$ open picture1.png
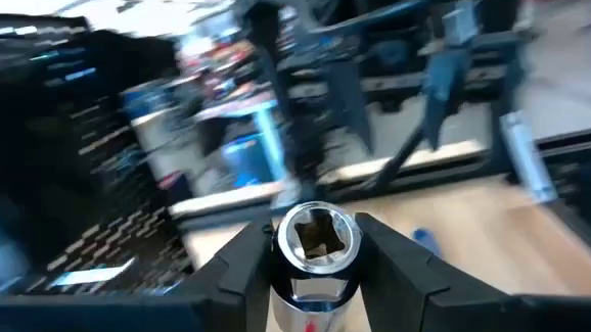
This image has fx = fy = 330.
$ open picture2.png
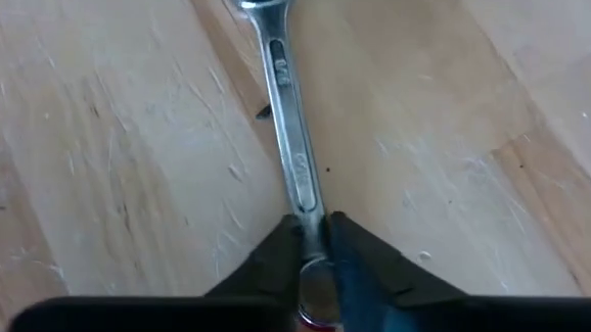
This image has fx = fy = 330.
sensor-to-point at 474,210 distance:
0.097 metres.
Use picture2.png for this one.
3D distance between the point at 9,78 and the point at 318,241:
0.098 metres.
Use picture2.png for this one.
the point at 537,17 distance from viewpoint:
0.106 metres.
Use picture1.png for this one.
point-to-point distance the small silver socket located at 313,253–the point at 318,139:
0.555 metres.
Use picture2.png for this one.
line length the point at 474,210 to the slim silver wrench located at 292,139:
0.057 metres.
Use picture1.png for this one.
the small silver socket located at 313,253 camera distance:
0.086 metres.
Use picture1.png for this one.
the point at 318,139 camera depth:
0.635 metres.
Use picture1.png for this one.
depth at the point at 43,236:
0.288 metres.
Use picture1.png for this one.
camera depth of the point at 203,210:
0.812 metres.
